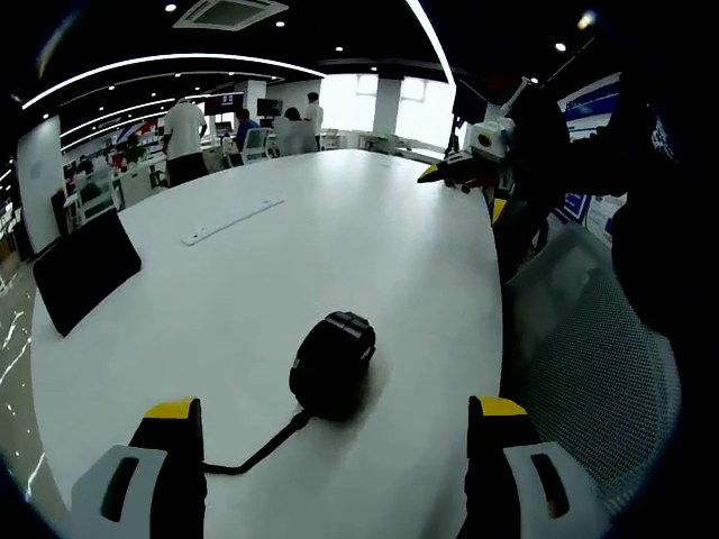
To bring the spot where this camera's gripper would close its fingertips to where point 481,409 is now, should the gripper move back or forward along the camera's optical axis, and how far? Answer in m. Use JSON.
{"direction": "back", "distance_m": 0.035}

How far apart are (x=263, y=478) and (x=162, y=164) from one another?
3.906 m

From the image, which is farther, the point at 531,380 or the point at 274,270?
the point at 274,270

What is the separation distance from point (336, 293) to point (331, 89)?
22.715 ft

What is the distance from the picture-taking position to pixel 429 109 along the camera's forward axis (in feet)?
13.608

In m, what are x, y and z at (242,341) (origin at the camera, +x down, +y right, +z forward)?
(0.069, -0.123, 0.259)

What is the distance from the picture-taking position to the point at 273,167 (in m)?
1.009

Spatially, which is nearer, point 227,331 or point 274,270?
point 227,331

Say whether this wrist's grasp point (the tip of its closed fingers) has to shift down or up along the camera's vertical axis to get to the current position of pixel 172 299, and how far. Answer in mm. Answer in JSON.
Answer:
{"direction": "up", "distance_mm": 34}

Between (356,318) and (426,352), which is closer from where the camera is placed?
(356,318)

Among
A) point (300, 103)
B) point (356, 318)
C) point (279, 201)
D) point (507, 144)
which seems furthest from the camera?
point (300, 103)

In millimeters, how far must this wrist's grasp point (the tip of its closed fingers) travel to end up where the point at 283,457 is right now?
121

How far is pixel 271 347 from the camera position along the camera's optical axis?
25.9 centimetres

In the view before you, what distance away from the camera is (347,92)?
4744 millimetres

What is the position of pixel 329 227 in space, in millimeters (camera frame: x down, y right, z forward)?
(-122, -35, 512)

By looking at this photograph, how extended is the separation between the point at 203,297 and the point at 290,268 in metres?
0.145

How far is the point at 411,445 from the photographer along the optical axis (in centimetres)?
18.1

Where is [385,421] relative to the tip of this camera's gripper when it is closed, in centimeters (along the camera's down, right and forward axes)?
(7.5, 3.5, 8.6)

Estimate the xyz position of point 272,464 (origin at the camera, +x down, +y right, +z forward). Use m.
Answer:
(0.158, -0.064, 0.157)

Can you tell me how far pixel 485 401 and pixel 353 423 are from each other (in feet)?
0.490

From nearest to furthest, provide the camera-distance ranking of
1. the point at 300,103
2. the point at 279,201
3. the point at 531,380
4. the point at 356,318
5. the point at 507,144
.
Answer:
1. the point at 356,318
2. the point at 531,380
3. the point at 507,144
4. the point at 279,201
5. the point at 300,103

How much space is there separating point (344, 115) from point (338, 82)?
1077mm

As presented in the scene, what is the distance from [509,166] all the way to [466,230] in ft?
1.008

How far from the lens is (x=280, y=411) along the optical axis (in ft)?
0.657

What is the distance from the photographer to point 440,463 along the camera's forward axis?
0.164 metres

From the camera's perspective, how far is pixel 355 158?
1354 mm

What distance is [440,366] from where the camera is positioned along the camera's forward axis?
0.255 meters
